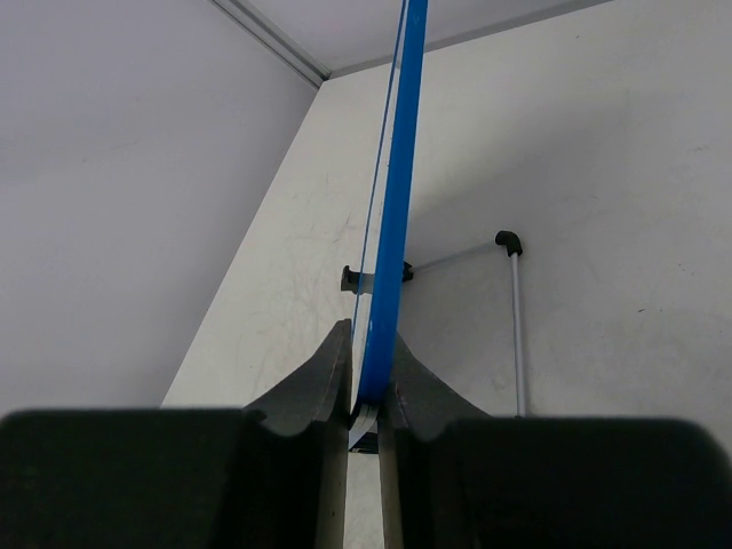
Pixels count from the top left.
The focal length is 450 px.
Q1. what is the distance from camera to the spot at [168, 329] minus the distance to the spot at [74, 22]
(in metres) A rough figure will do. Digits only.
A1. 0.16

Q2. Quick one: depth of the spot at [479, 213], in metres? A rough figure will do. Digits only.
A2. 0.38

Q3. What's the distance from my viewpoint to the spot at [422, 178], in metres? A rough figure will do. Digits only.
A3. 0.45

Q4. Estimate how far from the lens the spot at [508, 388] is. (in metres) A rough figure will do. Digits only.
A4. 0.30

Q5. How far is the spot at [351, 53] from where the picture was taken, in metres? A rough figure will do. Digits only.
A5. 0.68

Q6. Could you estimate how far the spot at [516, 140] is from the camera, in metres? A rough figure will do. Digits only.
A6. 0.38

Q7. Report the point-to-point distance between the spot at [508, 388] and the spot at [516, 140]. (in metres) A rough figure will do. Digits only.
A7. 0.21

